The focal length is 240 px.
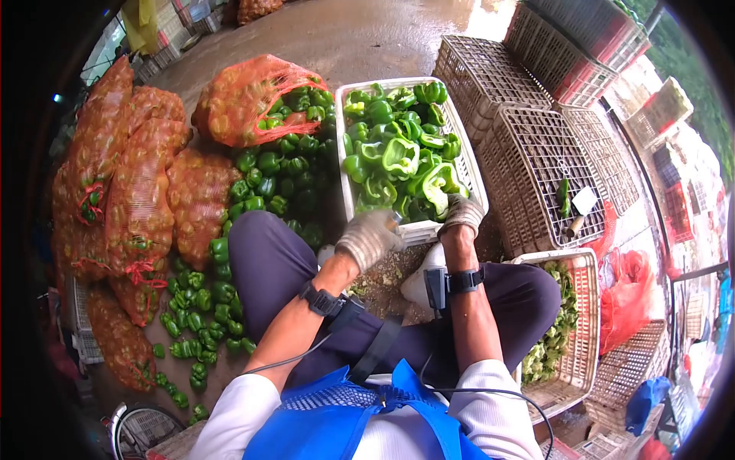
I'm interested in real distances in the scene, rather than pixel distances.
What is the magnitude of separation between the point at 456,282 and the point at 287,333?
0.923 feet

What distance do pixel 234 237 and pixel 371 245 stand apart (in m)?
0.23

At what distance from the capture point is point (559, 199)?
55.8cm

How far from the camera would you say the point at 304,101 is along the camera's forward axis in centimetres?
75.2

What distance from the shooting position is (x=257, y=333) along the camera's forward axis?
1.074ft

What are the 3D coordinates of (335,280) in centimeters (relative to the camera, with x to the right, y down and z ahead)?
(-7.4, 6.1, 32.5)

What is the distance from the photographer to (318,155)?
0.77 meters

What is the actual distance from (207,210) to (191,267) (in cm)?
23.6

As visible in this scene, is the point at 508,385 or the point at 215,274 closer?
the point at 508,385

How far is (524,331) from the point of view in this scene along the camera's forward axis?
31.3 centimetres

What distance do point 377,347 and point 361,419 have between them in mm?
206

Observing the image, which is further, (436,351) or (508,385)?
(436,351)

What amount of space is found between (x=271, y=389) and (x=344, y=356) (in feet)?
0.51

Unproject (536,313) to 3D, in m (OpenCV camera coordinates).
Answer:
(0.235, 0.121, 0.307)

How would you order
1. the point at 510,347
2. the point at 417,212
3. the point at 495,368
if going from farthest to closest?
1. the point at 417,212
2. the point at 510,347
3. the point at 495,368

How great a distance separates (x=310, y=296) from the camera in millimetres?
318

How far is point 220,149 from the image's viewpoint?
730 mm

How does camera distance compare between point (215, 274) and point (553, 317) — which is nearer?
point (553, 317)

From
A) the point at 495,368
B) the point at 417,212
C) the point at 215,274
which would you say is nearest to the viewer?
the point at 495,368

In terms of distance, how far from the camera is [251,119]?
1.850ft

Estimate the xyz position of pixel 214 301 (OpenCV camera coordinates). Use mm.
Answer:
(-657, 241, 688)

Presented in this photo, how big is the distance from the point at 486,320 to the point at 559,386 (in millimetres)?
688

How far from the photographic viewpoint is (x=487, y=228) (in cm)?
83.9
